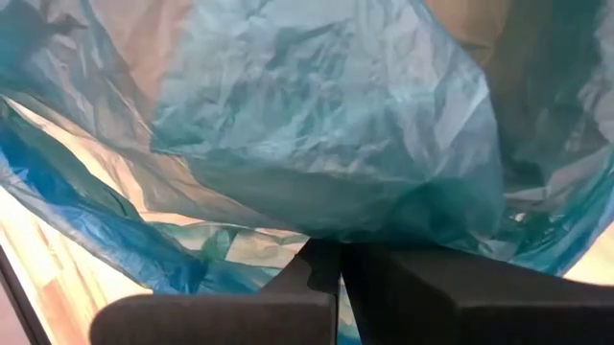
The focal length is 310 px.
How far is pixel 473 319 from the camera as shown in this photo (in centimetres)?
4.1

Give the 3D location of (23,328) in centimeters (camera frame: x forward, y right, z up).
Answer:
(34.3, -31.6, -17.1)

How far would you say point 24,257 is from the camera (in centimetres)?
36.4

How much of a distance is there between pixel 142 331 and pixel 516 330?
0.153ft

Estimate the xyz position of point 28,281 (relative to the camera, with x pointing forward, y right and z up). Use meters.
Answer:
(0.356, -0.323, -0.124)

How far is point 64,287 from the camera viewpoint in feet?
1.128

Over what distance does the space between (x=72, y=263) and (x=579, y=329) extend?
44.0cm

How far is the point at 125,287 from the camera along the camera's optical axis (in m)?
0.328

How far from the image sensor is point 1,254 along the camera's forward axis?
1.220 ft

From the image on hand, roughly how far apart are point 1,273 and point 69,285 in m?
0.100

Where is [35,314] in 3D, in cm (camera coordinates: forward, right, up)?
(34.4, -30.5, -15.7)

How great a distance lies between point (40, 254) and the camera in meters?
0.360

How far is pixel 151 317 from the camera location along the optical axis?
3.6 centimetres

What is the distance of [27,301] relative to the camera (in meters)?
0.350

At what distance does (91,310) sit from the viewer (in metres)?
0.331
